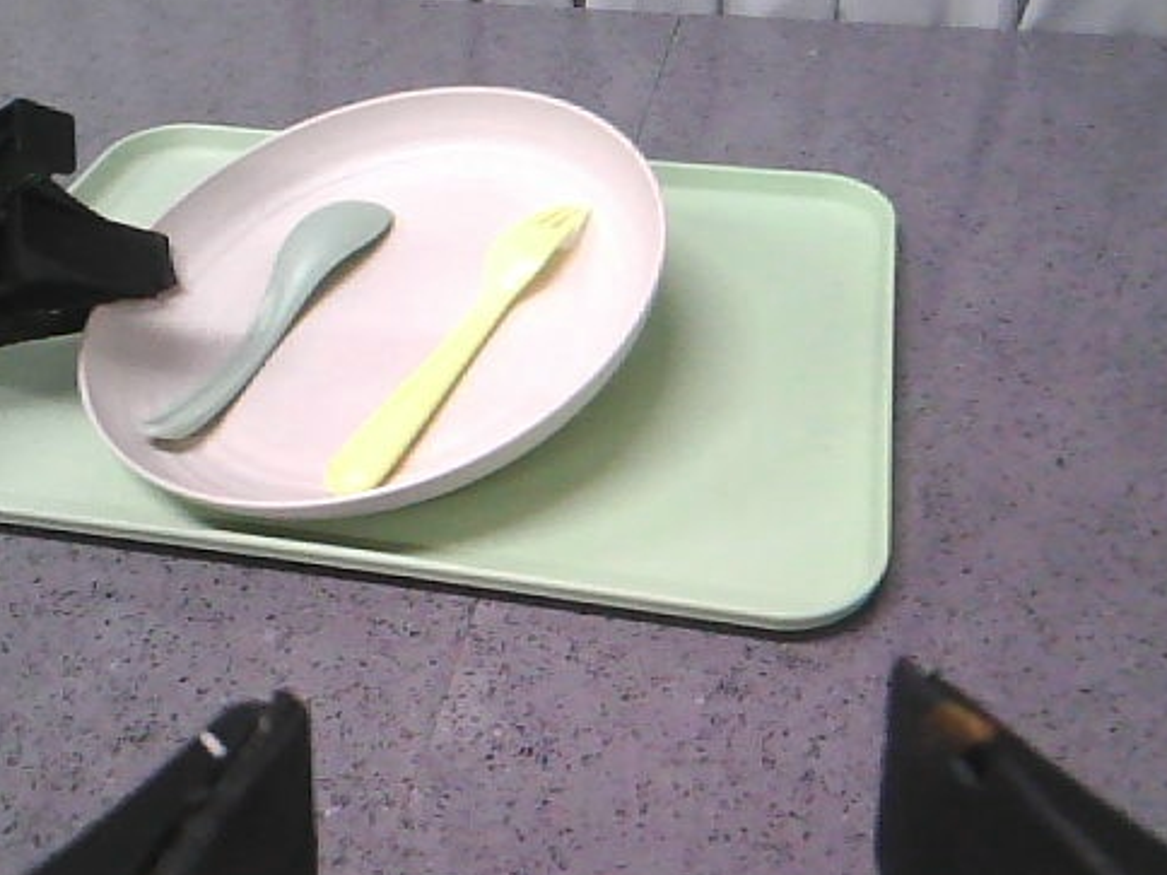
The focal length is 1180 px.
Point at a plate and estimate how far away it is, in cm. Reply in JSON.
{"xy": [459, 162], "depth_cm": 53.4}
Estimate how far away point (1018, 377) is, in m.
0.46
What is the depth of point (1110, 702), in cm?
35.0
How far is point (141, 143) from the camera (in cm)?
59.4
